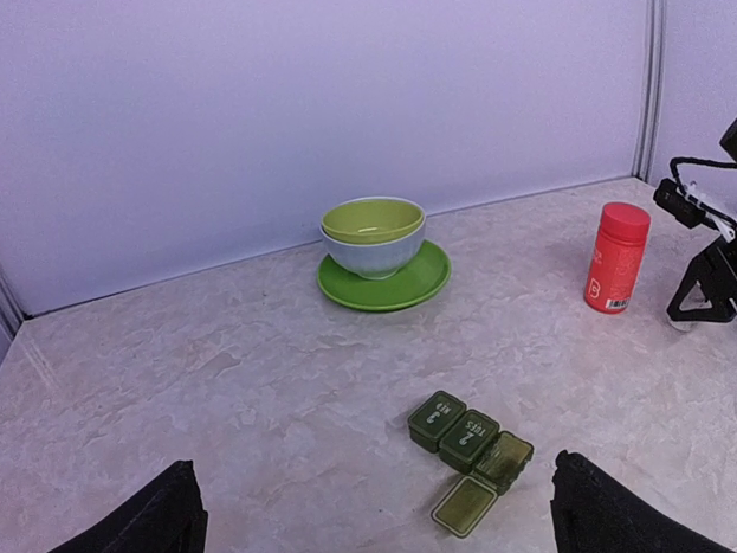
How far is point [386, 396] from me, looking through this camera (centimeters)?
33.9 cm.
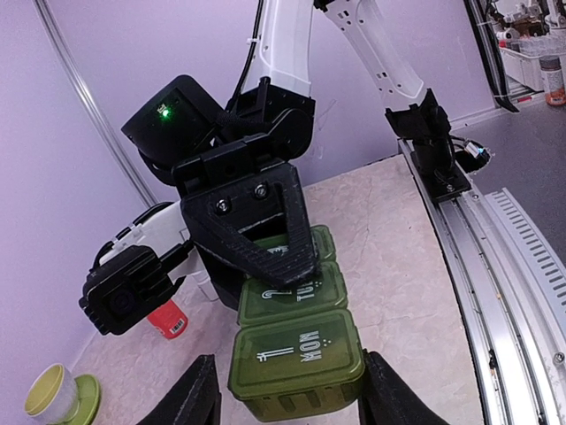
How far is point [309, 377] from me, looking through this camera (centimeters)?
8.0 cm.
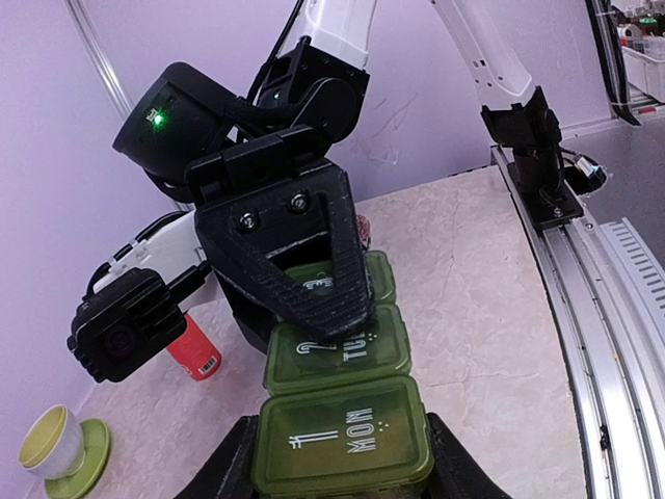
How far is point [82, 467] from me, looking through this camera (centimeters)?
36.0 cm.
